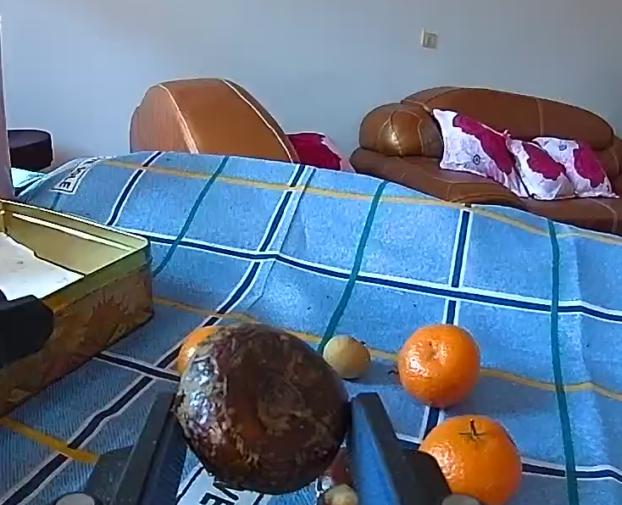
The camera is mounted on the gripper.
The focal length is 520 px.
In the real scene, the surface at (13, 349) and the surface at (5, 52) are separated by 2.57 meters, point to point.
Weighing the surface at (13, 349) against the surface at (5, 52) for camera distance, the nearer is the surface at (13, 349).
The range from the camera to the surface at (36, 226) is 0.39 meters.
Comparing the surface at (168, 182) with the surface at (600, 50), the object at greater depth is the surface at (600, 50).
